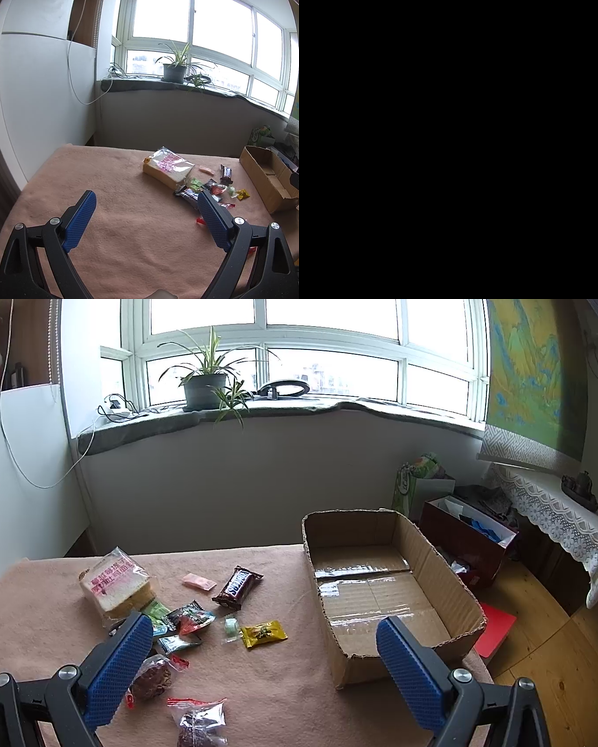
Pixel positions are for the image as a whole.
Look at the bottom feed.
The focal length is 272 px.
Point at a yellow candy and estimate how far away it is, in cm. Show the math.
Location: (264, 633)
Edge pixels: (241, 638), (283, 628)
Span in pixels = sqrt((283 - 241)^2 + (638 - 628)^2) = 43 px
True span ≈ 4.8 cm
Distance = focal length * true span / span in pixels = 272 * 4.8 / 43 = 30.4 cm
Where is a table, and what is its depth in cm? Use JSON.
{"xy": [305, 723], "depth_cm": 19.8}
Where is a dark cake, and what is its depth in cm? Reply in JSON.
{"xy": [200, 734], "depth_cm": 17.1}
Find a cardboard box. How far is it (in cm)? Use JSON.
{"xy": [384, 596], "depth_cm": 32.6}
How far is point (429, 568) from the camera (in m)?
0.31
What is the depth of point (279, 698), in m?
0.22
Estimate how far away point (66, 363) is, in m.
0.56
